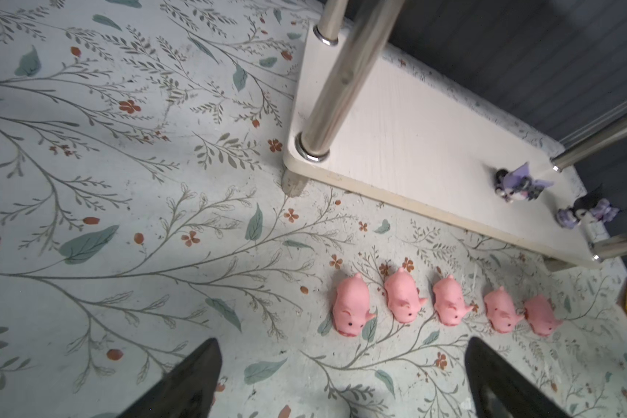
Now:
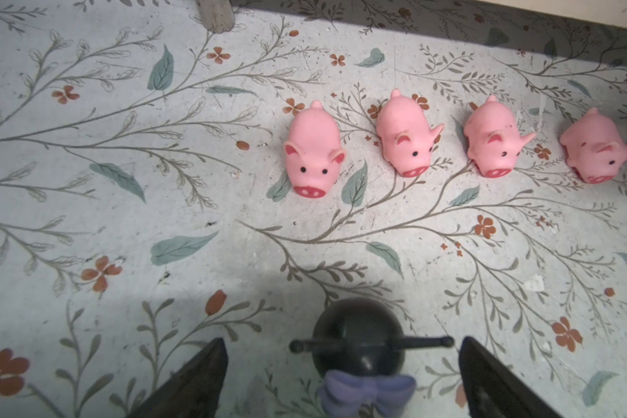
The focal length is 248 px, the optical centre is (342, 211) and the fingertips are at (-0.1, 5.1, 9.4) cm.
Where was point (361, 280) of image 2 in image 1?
[371, 399]
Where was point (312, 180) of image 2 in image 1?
[353, 330]
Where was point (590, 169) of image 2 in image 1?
[499, 325]
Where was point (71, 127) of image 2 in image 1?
[194, 267]
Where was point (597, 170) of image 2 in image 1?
[502, 327]
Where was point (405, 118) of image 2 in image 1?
[406, 290]
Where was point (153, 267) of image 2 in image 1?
[245, 386]
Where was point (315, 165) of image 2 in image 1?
[358, 322]
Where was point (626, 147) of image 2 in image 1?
[516, 317]
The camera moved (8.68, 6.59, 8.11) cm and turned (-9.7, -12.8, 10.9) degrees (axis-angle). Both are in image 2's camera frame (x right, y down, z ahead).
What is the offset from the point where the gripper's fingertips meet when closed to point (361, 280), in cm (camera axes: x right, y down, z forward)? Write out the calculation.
Same point in image 1: (371, 399)
Lens distortion: small
Corrected for the turn = (371, 399) rotated by (9.7, 12.8, -10.9) degrees = (454, 336)
Shift in x = 454 - 361 = 93 px
Pixels from centre = 454 - 342 = 112 px
Depth = (focal length · move right - pixels from centre · move ahead) / shift = (248 · 8.68 - 112 · 8.11) / 93 = (2152.64 - 908.32) / 93 = 1244.32 / 93 = 13.4 cm
Right of the camera ≈ 1.0 cm
Down from the camera ≈ 3.5 cm
From the fingertips = (right, down, depth) - fingertips = (1.0, 3.5, 13.4) - (-0.1, 5.1, 9.4) = (1.1, -1.6, 4.0) cm
Between the fingers? no
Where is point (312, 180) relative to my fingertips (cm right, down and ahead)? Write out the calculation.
Same point in image 1: (353, 330)
Lens distortion: small
Corrected for the turn = (353, 330) rotated by (9.7, 12.8, -10.9) degrees = (426, 277)
Shift in x = 426 - 312 = 114 px
Pixels from centre = 426 - 342 = 84 px
Depth = (focal length · move right - pixels from centre · move ahead) / shift = (248 · 8.68 - 84 · 8.11) / 114 = (2152.64 - 681.24) / 114 = 1471.4 / 114 = 12.9 cm
Right of the camera = (x - centre x) · depth / focal length = (312 - 342) · 12.9 / 248 = -1.6 cm
Down from the camera = (y - centre y) · depth / focal length = (180 - 211) · 12.9 / 248 = -1.6 cm
From the fingertips = (right, down, depth) - fingertips = (-1.6, -1.6, 12.9) - (-0.1, 5.1, 9.4) = (-1.5, -6.7, 3.5) cm
Between the fingers? no
